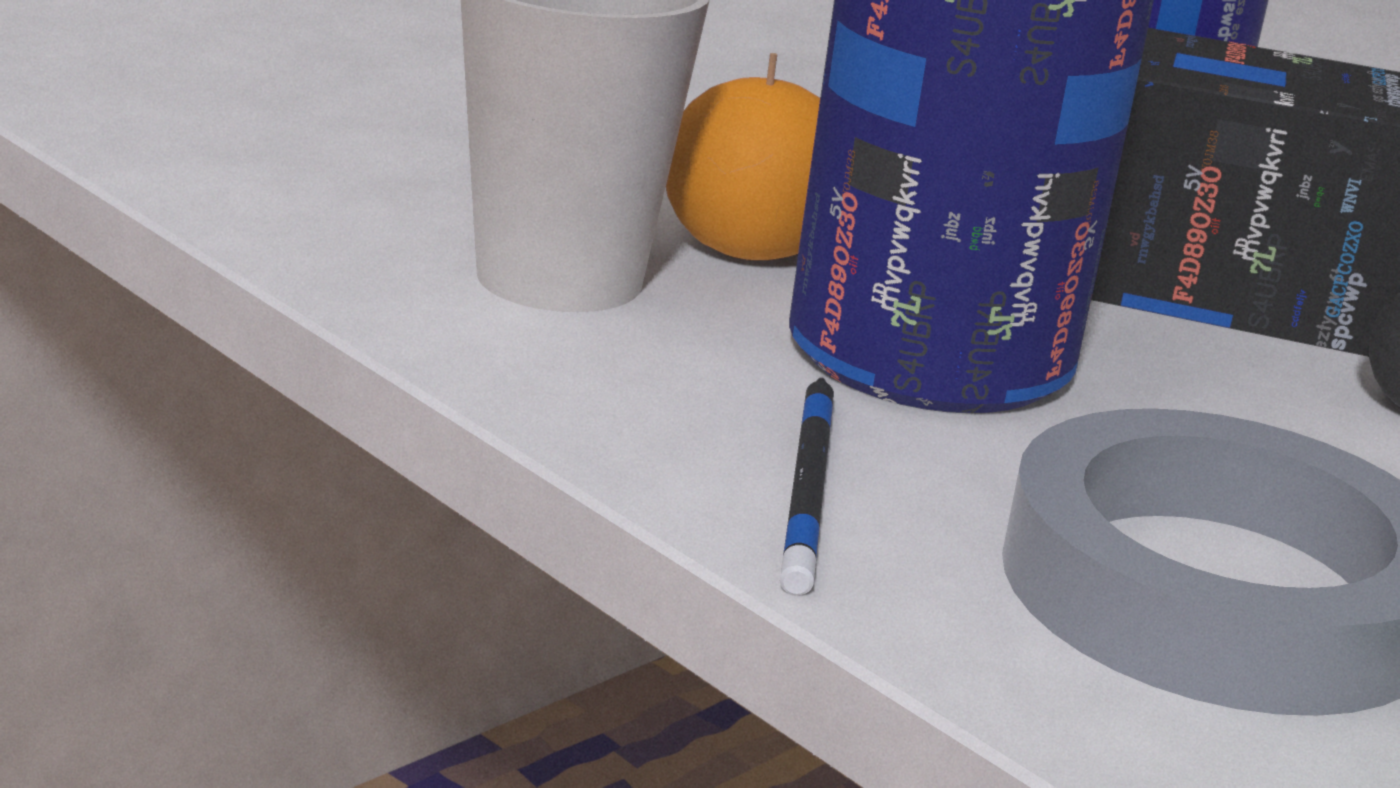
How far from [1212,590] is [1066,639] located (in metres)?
0.04

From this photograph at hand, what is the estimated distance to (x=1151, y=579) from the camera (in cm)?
45.7

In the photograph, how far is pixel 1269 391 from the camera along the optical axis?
0.62 meters

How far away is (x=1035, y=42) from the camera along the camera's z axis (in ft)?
1.74

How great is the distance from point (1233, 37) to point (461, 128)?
0.29 m

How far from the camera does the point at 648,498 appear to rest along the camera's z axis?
51.6 centimetres

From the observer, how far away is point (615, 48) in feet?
1.89

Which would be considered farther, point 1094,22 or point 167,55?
point 167,55

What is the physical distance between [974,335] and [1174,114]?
12.9cm

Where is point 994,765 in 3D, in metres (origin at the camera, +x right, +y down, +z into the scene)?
(0.063, 0.079, 0.431)

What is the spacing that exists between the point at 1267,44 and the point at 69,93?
592 millimetres

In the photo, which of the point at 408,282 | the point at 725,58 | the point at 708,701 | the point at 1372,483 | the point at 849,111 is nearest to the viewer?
the point at 1372,483

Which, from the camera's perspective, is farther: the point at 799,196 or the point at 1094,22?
the point at 799,196

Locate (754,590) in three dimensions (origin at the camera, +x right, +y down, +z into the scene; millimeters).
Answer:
(13, 47, 481)

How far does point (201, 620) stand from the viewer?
124.5 centimetres

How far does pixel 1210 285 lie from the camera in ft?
2.17

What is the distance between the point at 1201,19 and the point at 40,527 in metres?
0.71

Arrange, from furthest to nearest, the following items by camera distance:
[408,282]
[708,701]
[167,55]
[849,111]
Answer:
[708,701], [167,55], [408,282], [849,111]

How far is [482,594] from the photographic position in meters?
1.42

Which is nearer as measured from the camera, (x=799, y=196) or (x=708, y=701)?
(x=799, y=196)

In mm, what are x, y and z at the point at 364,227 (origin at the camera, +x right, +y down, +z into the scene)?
(-110, -55, 663)

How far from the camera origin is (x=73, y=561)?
45.69 inches
